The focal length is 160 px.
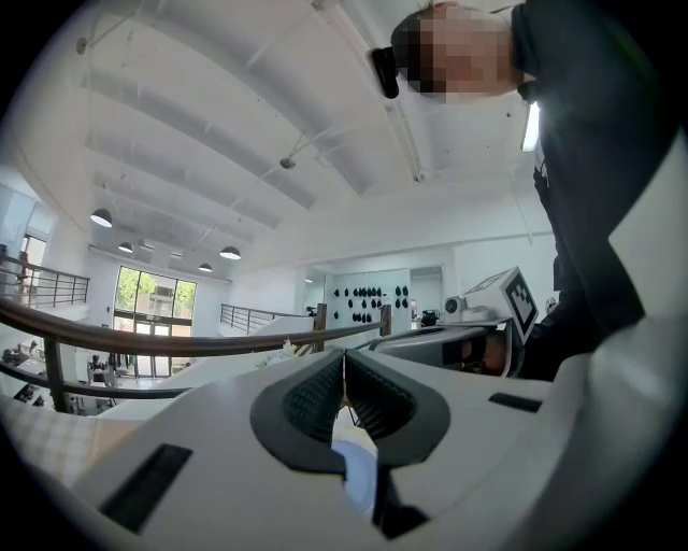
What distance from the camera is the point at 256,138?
6.848ft

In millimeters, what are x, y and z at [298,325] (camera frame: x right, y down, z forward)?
(-822, 984, 2858)

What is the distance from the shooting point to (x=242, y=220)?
13.994ft

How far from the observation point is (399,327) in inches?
163.17

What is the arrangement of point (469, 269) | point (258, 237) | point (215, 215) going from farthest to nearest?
1. point (258, 237)
2. point (215, 215)
3. point (469, 269)

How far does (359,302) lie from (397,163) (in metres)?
3.82

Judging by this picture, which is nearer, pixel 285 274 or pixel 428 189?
pixel 428 189

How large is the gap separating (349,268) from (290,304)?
2076 mm

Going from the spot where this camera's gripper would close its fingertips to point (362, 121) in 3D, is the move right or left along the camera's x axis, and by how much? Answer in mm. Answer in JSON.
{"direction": "right", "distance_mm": 250}

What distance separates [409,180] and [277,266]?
381.3 centimetres

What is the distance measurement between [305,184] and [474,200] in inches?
127.53

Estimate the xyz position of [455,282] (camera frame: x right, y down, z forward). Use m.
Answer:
(2.761, 0.253, 3.530)

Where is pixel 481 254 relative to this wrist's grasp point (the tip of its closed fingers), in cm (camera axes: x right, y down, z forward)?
(200.7, -31.2, 183.7)

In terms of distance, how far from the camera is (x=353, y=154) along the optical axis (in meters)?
2.41

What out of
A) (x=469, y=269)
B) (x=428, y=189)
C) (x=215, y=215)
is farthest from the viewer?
(x=215, y=215)

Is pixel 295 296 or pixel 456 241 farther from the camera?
pixel 295 296

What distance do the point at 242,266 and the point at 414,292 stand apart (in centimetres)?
710.4

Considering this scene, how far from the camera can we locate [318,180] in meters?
3.09

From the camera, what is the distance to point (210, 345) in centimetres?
53.4

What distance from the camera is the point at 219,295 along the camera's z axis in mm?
6030

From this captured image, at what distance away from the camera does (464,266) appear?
6.753 ft

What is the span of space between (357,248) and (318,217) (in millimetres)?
1454

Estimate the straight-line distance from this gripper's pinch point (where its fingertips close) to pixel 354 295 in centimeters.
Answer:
504.3

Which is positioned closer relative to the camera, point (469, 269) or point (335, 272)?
point (469, 269)

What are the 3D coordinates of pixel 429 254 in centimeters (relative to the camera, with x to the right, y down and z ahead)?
(224.2, -46.1, 390.8)

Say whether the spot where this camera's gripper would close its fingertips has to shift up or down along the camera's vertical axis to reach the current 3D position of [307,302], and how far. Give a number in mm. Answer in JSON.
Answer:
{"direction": "down", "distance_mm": 1080}

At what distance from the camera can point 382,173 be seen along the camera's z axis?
2.76 meters
